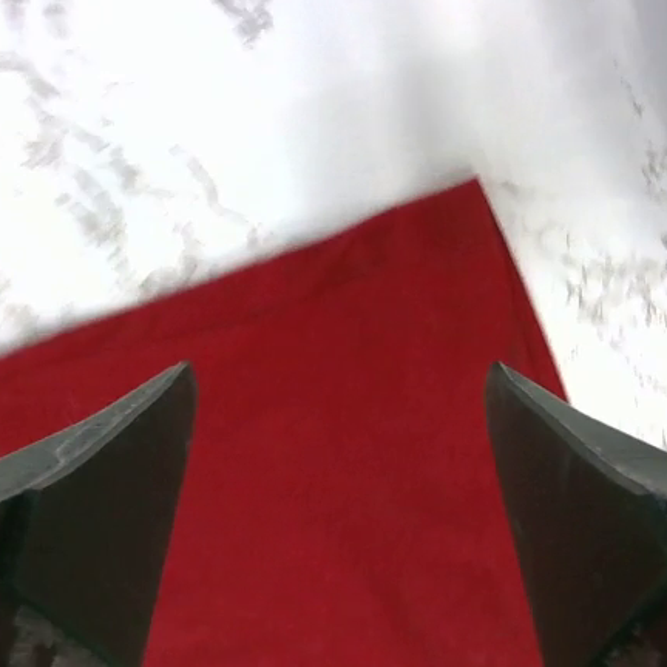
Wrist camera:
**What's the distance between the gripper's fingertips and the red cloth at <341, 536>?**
about 11.9cm

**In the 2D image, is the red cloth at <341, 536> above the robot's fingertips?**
no

